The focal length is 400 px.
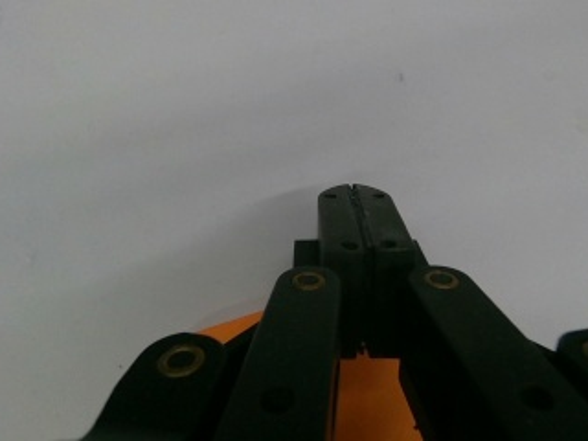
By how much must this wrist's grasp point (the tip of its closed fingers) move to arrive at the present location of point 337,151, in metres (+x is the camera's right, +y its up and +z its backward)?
(0.001, 0.017, -0.020)

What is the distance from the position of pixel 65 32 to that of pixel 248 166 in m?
0.077

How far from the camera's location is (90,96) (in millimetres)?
131

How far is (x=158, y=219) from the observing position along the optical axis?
0.120 metres

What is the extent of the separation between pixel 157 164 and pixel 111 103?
0.085ft

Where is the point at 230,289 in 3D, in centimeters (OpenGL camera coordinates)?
(-1.8, -2.0, -11.6)

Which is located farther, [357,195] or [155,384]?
[357,195]

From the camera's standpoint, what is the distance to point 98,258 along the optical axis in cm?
11.7

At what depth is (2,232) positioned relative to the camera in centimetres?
11.9

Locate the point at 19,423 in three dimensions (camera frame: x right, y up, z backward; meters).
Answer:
(-0.069, -0.051, -0.106)

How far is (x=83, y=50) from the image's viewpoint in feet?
0.442

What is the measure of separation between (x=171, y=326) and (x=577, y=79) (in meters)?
0.160

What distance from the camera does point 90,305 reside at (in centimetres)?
11.4

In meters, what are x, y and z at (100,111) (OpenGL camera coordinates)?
(-0.060, 0.034, -0.129)

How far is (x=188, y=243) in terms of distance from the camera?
4.68 inches

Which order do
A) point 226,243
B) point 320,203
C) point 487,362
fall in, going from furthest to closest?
point 226,243 → point 320,203 → point 487,362

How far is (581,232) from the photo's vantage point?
121 mm

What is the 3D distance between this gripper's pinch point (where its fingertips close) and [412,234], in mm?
28

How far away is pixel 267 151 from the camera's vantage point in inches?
4.99

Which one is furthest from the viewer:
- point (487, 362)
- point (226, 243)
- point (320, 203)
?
point (226, 243)

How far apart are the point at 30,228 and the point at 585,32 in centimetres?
20.1

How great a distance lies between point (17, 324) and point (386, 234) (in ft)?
0.332

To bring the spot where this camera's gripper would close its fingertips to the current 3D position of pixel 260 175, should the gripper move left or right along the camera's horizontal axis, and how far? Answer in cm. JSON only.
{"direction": "left", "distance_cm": 2.4}

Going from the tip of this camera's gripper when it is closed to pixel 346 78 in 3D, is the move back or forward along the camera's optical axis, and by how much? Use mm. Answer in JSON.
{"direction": "forward", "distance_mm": 27}

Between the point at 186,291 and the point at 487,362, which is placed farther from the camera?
the point at 186,291

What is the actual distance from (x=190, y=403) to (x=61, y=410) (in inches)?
2.99

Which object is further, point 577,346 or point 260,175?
point 260,175
